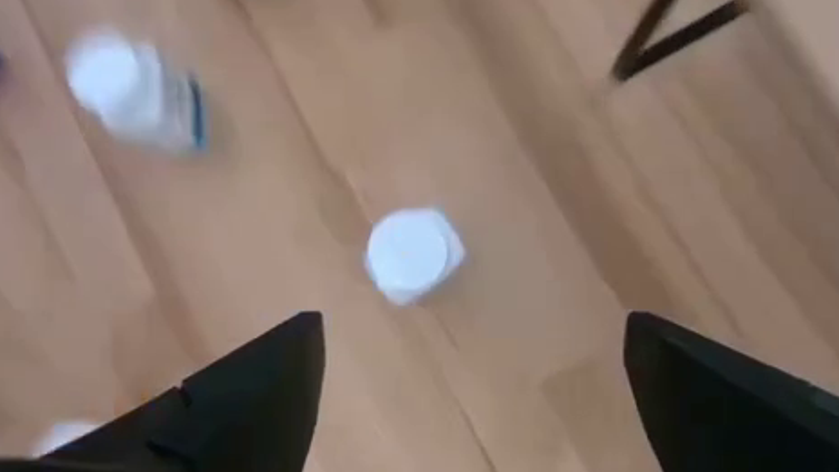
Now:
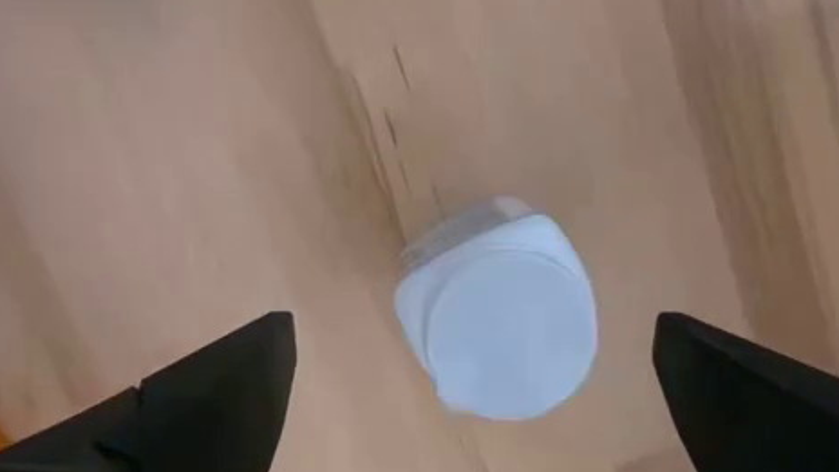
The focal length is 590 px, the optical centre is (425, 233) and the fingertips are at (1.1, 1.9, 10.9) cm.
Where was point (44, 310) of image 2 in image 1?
[187, 331]
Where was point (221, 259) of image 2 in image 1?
[283, 285]
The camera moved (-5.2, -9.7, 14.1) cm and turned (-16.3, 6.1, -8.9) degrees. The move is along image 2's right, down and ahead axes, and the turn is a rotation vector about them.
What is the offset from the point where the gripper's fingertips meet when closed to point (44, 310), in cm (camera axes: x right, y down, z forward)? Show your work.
Same point in image 1: (187, 331)
Lens distortion: small
Corrected for the turn = (187, 331) rotated by (16.3, -6.1, 8.9) degrees = (110, 118)
Disparity in y = 118 - 310 = -192 px
Pixels from centre = 118 - 233 = -115 px
Depth = (focal length * move down - pixels from centre * move ahead) / disparity = (590 * (-9.7) - (-115) * 14.1) / (-192) = (-5723 - (-1621.5)) / (-192) = -4101.5 / (-192) = 21.4 cm
Right of the camera: about -14.0 cm
Down from the camera: about 2.8 cm
Offset = (right, down, depth) - fingertips = (-14.0, 2.8, 21.4) - (1.1, 1.9, 10.9) = (-15.1, 0.9, 10.5) cm
Between the fingers? no
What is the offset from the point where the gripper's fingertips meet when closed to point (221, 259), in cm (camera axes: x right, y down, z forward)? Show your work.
Same point in image 1: (283, 285)
Lens distortion: small
Corrected for the turn = (283, 285) rotated by (16.3, -6.1, 8.9) degrees = (217, 86)
Disparity in y = 86 - 259 = -173 px
Pixels from centre = 86 - 233 = -147 px
Depth = (focal length * move down - pixels from centre * move ahead) / disparity = (590 * (-9.7) - (-147) * 14.1) / (-173) = (-5723 - (-2072.7)) / (-173) = -3650.3 / (-173) = 21.1 cm
Right of the camera = (x - centre x) * depth / focal length = (221 - 425) * 21.1 / 590 = -7.3 cm
Down from the camera = (y - centre y) * depth / focal length = (259 - 233) * 21.1 / 590 = 0.9 cm
Offset = (right, down, depth) - fingertips = (-7.3, 0.9, 21.1) - (1.1, 1.9, 10.9) = (-8.4, -1.0, 10.2) cm
Between the fingers? no
